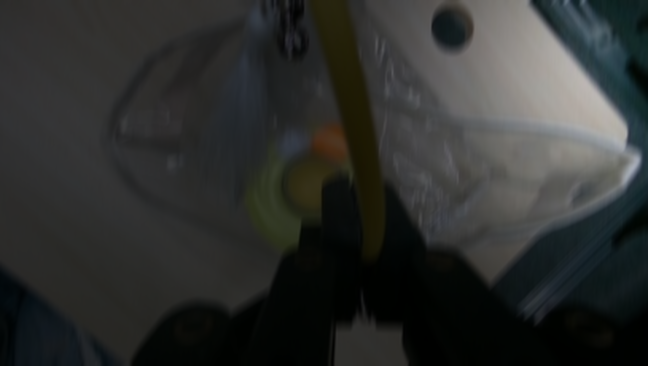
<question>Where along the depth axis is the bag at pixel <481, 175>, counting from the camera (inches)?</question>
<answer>15.9 inches</answer>
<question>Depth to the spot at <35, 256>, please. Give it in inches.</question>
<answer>14.0 inches</answer>
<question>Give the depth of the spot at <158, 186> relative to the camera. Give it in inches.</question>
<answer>14.3 inches</answer>
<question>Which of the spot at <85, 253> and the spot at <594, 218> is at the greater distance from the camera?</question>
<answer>the spot at <594, 218></answer>
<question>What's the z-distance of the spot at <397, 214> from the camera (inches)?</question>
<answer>3.6 inches</answer>
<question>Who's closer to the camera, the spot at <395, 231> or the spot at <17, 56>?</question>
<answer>the spot at <395, 231></answer>
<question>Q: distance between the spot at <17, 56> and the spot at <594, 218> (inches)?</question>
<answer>58.0 inches</answer>
